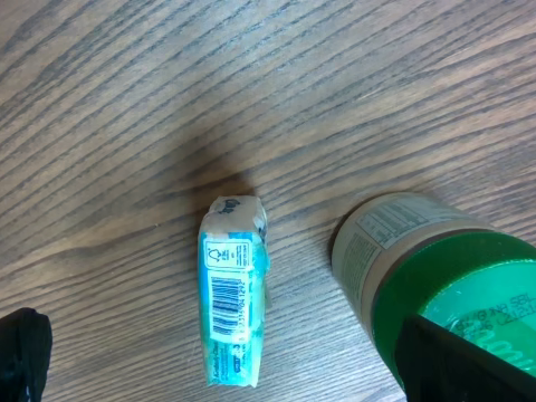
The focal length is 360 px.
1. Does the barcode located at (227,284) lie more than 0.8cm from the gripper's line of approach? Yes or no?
yes
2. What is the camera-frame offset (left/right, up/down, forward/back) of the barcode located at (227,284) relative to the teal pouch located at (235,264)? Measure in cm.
left by 0.3cm; down by 0.8cm; forward by 0.3cm
